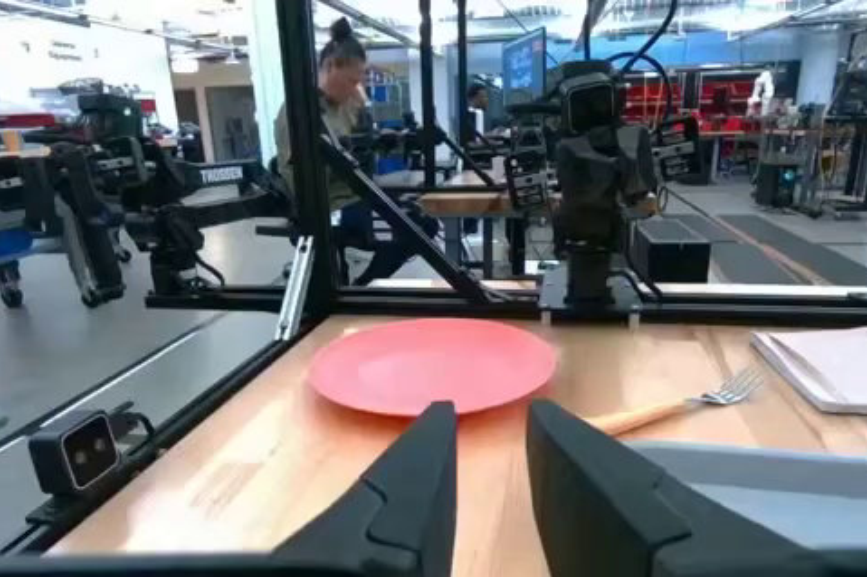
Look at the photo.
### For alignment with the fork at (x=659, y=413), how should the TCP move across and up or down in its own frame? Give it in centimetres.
right by 17.3; down by 19.2

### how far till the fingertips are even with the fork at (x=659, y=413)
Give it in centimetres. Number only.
34.6

